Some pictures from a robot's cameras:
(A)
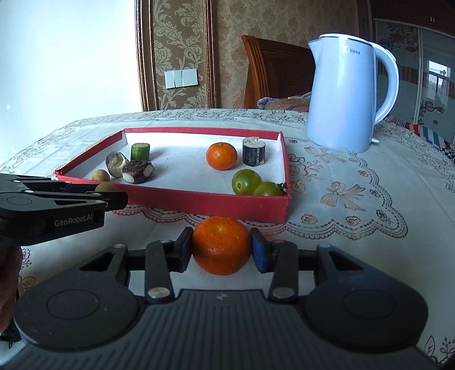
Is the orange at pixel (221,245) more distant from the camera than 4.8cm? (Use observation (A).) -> Yes
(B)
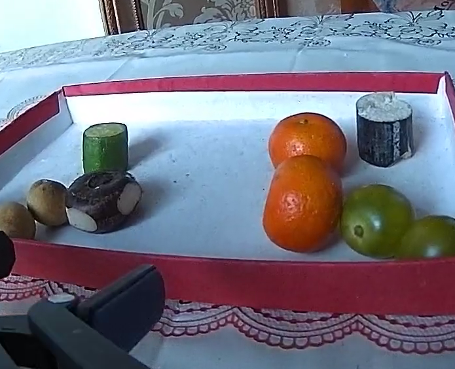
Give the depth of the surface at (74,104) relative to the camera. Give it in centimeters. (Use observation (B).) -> Approximately 40.6cm
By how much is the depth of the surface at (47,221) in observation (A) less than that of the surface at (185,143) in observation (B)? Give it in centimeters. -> 26.3cm
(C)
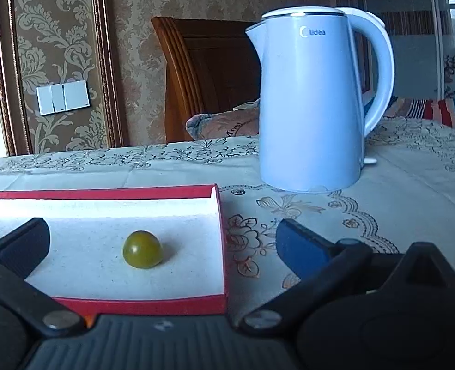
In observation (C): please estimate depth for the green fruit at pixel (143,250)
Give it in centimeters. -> Approximately 27.9cm
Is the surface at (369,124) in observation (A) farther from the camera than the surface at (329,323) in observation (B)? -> Yes
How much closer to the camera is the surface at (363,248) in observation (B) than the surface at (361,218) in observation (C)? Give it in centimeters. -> 14.9cm
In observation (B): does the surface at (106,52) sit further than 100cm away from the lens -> No
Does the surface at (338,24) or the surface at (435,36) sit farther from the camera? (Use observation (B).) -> The surface at (338,24)
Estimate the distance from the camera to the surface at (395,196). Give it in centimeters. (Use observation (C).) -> Approximately 39.7cm
